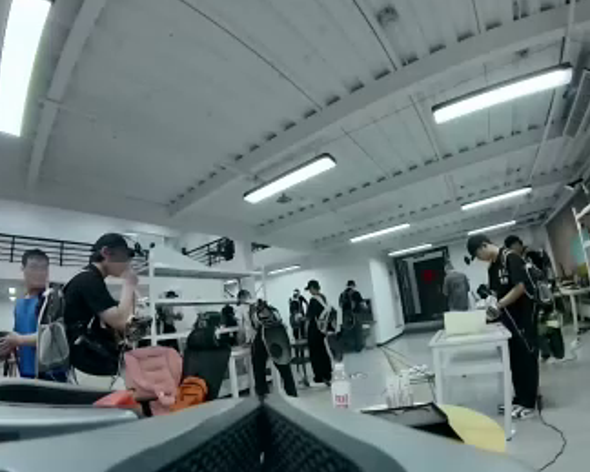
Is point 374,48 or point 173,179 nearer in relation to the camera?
point 374,48

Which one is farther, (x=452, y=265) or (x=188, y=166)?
(x=452, y=265)

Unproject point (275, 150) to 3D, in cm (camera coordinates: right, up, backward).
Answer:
(-18.6, 86.9, -274.6)

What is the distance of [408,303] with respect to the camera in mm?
5528

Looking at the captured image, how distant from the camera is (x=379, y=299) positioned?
5.01 meters

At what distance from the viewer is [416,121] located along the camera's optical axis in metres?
2.78

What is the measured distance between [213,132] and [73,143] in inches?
55.48

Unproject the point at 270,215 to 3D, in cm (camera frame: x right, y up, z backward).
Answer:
(-43.9, 36.5, -493.6)

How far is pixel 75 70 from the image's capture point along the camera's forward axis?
1.49m

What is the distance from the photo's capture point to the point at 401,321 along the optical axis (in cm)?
550.4

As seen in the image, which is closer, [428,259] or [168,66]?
[168,66]

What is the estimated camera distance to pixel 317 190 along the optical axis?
420.6 centimetres

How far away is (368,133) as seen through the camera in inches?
116.38

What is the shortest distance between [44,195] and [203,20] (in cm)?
273.5

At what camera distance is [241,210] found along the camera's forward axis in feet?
14.70

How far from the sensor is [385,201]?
4846 millimetres

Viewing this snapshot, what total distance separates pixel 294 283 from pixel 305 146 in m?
3.03

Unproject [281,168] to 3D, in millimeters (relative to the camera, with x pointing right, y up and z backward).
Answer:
(-162, 833, -3369)

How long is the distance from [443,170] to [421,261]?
248.8 cm

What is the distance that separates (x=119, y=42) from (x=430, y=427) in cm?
251.5

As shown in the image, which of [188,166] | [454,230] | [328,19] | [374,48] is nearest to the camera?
[328,19]

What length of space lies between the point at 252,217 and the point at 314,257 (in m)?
1.51

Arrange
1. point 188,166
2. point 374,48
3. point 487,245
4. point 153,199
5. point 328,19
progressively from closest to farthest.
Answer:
point 328,19
point 374,48
point 487,245
point 188,166
point 153,199
